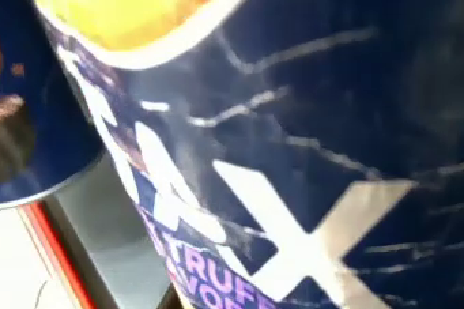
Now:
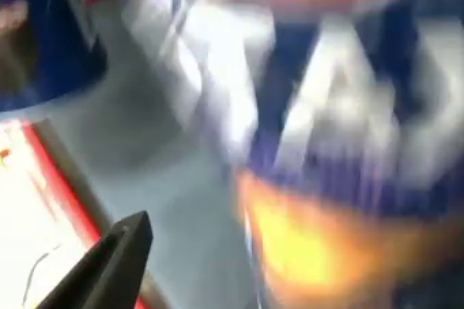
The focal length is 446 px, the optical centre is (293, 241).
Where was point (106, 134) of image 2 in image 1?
[108, 200]
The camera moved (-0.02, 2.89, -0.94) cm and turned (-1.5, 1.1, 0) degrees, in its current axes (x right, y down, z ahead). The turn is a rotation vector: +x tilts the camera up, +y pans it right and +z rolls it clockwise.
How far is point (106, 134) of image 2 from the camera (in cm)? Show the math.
Match in image 1: (108, 200)
Lens distortion: small
With the camera's turn undone = (108, 200) rotated by (1.5, -1.1, 0) degrees = (97, 188)
Disparity in y = 188 - 134 = 54 px
Pixels from centre = 188 - 241 = -53 px
Depth = (focal length × move down - pixels from centre × move ahead) / disparity = (446 × 2.89 - (-53) × (-0.94)) / 54 = (1288.94 - 49.82) / 54 = 1239.12 / 54 = 22.9 cm
